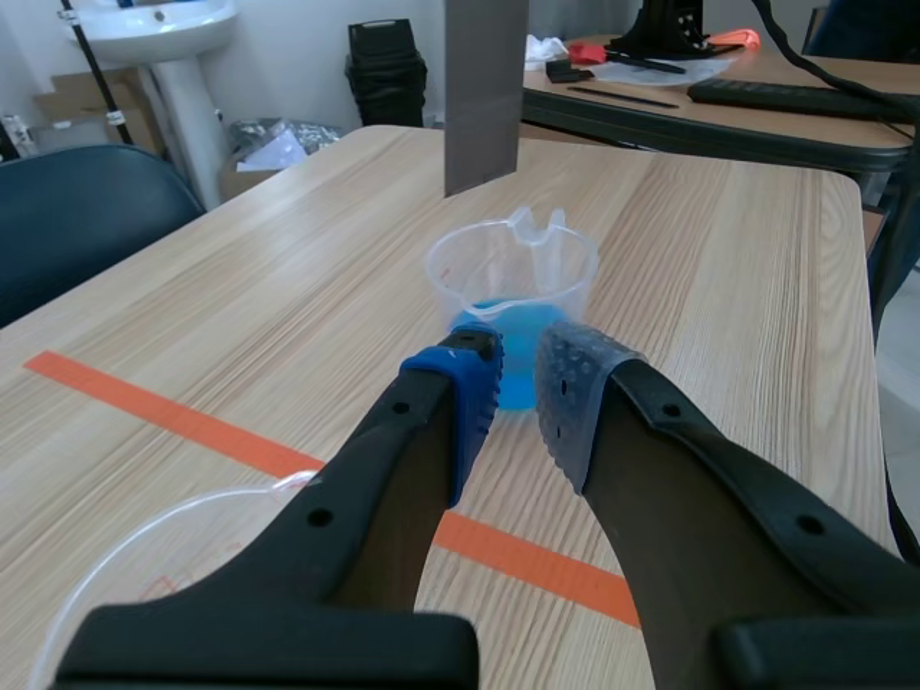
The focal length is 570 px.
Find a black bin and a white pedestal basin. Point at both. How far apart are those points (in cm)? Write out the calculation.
Black bin: at (385, 65), depth ≈ 228.3 cm
White pedestal basin: at (151, 29), depth ≈ 193.0 cm
Difference across the image ≈ 76.2 cm
Depth difference = 228.3 - 193.0 = 35.3 cm
Straight-line distance = √(difference across the image² + depth difference²) = √(76.2² + 35.3²) = 84.0 cm
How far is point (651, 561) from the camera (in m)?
0.103
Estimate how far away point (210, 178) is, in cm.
230.0
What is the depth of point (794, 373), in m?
0.349
